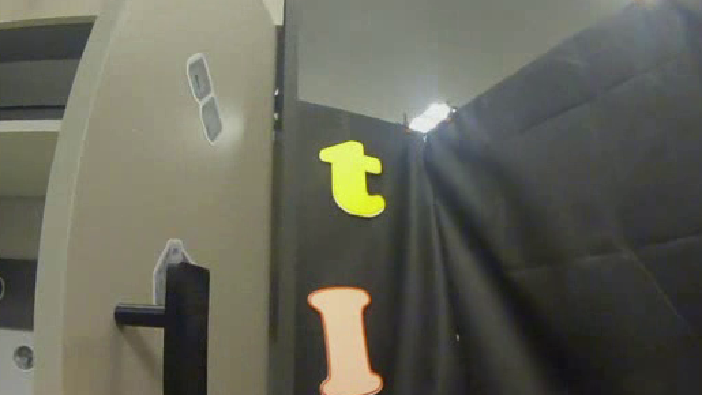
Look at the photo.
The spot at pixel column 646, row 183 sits 689 millimetres from the camera.
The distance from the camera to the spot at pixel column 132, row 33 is 184 millimetres.
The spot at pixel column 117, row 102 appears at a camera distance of 172 millimetres.
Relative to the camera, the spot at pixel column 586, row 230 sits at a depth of 796 millimetres.
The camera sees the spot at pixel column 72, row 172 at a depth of 141 millimetres.
